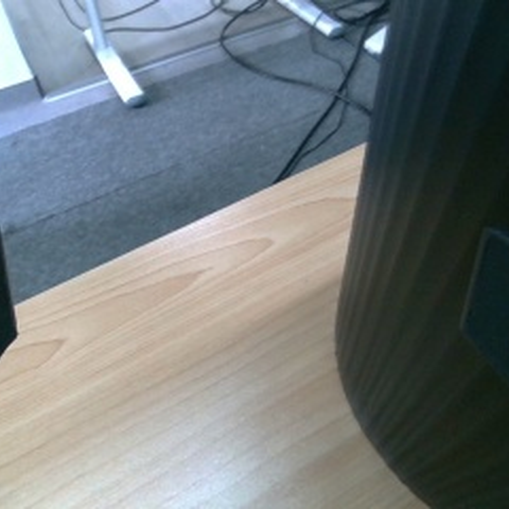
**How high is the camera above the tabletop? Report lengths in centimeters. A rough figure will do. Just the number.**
24

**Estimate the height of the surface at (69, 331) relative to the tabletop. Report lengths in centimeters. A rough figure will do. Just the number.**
0

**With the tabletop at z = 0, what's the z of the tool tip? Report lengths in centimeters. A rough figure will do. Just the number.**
14

